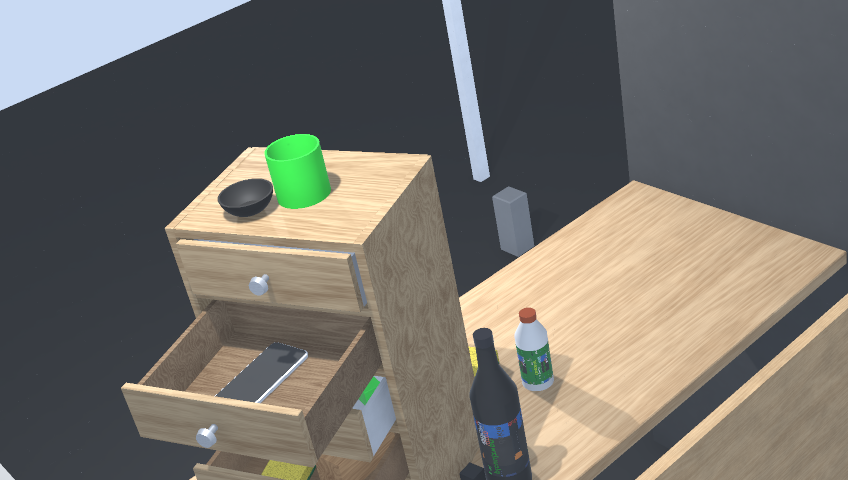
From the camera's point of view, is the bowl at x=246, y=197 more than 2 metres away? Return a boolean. false
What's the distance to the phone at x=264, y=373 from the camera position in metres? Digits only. 1.65
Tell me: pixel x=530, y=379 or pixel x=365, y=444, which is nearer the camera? pixel x=365, y=444
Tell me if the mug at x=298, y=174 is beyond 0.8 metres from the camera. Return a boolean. true
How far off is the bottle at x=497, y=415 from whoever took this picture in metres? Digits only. 1.76
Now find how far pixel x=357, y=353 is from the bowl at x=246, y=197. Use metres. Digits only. 0.29
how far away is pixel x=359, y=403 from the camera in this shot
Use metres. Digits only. 1.74
